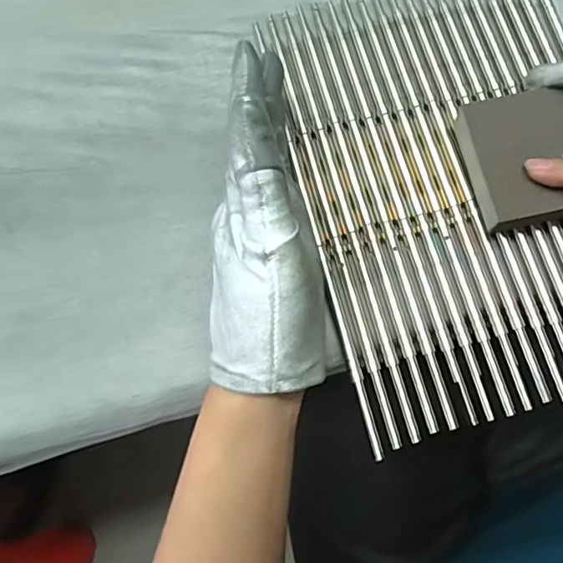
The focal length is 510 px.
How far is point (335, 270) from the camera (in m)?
0.287
